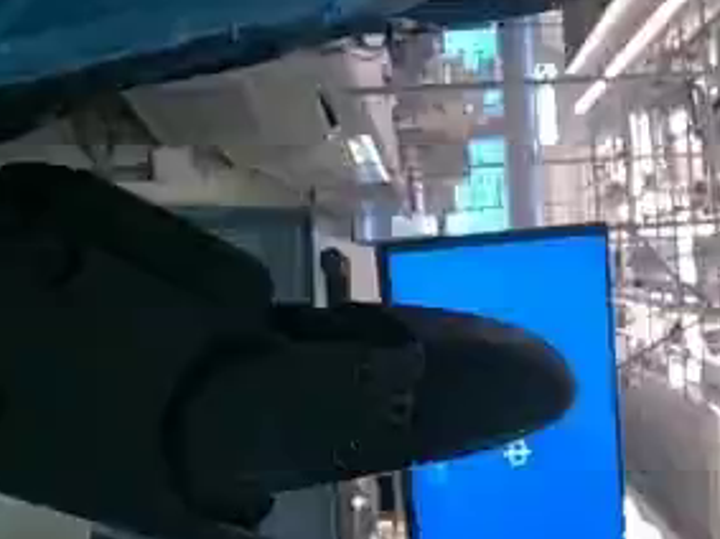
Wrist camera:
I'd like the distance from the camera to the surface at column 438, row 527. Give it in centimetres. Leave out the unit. 148.0
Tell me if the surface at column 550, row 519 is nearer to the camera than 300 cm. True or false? True.
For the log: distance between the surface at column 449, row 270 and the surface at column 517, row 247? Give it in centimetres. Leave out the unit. 11.1
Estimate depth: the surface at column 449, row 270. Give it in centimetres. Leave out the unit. 150.7
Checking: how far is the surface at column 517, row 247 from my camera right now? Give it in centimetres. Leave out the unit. 150.8
